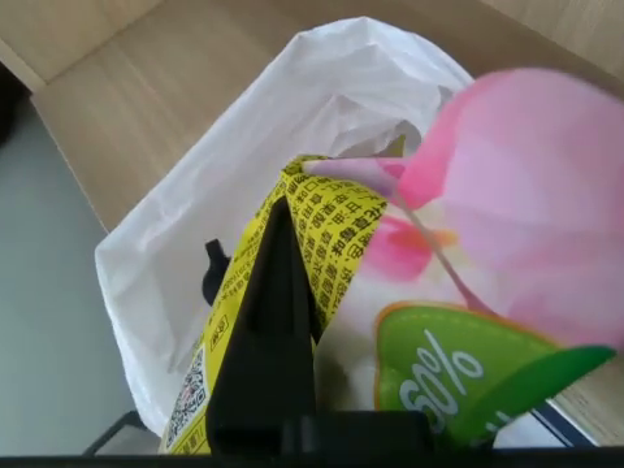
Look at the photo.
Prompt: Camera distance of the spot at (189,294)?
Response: approximately 34.2 centimetres

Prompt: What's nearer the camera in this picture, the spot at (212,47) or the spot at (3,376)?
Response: the spot at (212,47)

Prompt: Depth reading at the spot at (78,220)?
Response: approximately 132.2 centimetres

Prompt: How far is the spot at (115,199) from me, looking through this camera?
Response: approximately 43.6 centimetres

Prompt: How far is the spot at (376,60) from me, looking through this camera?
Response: approximately 32.2 centimetres

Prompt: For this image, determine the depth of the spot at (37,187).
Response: approximately 139.9 centimetres

